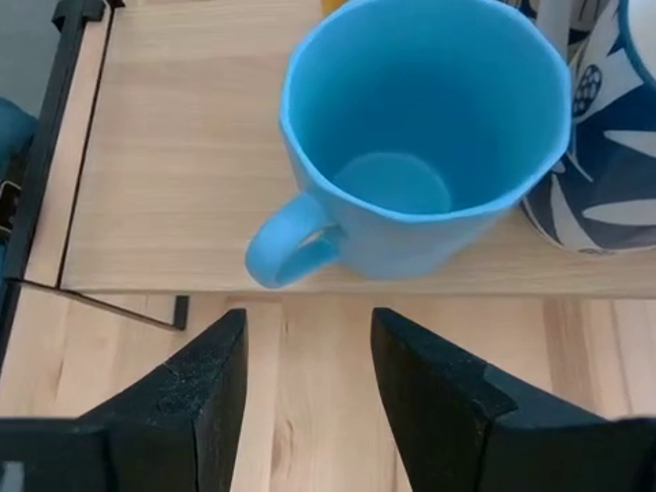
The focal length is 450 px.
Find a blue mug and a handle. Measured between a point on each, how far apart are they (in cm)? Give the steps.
Blue mug: at (427, 108), depth ≈ 20.2 cm
Handle: at (283, 257), depth ≈ 15.3 cm
Offset across the image ≈ 9.4 cm
Depth offset = 20.2 - 15.3 = 4.9 cm
Distance = √(offset across the image² + depth offset²) = √(9.4² + 4.9²) = 10.6 cm
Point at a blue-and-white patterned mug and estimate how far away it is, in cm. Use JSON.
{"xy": [621, 198], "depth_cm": 15.5}
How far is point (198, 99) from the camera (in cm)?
27.1
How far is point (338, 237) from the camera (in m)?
0.17
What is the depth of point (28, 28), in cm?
162.1
